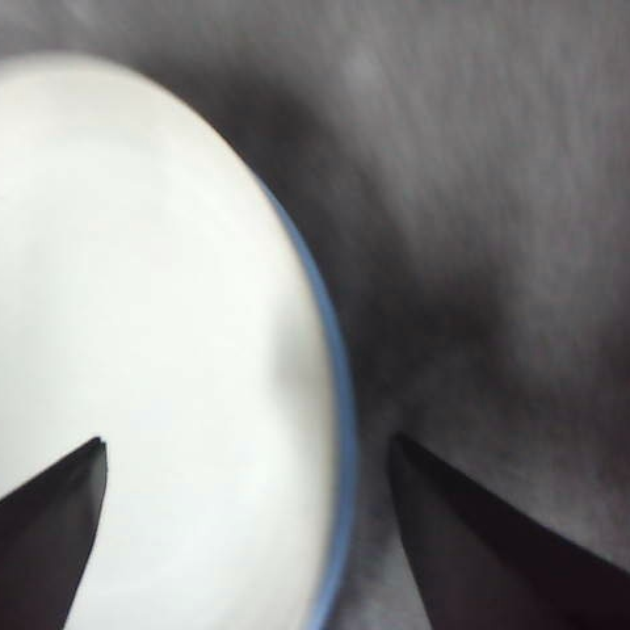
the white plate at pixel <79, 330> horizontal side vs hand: left
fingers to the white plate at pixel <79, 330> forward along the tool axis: 84 mm
